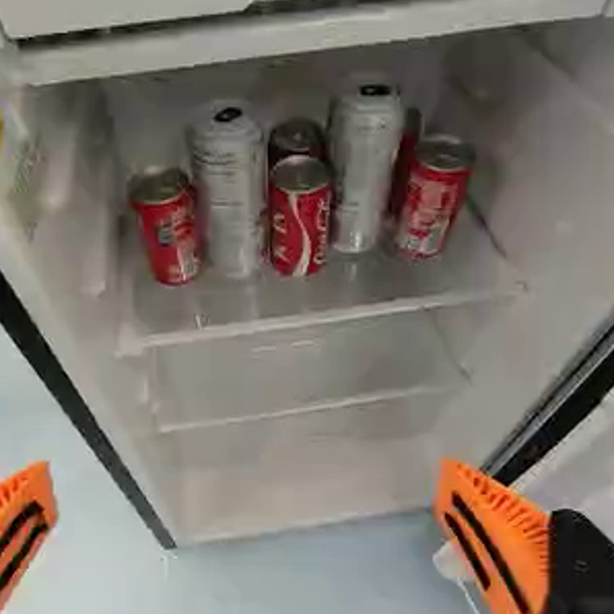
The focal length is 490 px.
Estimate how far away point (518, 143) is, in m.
0.46
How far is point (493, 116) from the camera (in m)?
0.49
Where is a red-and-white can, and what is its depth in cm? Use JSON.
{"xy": [444, 159], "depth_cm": 44.0}
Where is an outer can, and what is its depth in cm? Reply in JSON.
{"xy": [301, 180], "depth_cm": 43.1}
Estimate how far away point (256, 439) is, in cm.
75.1
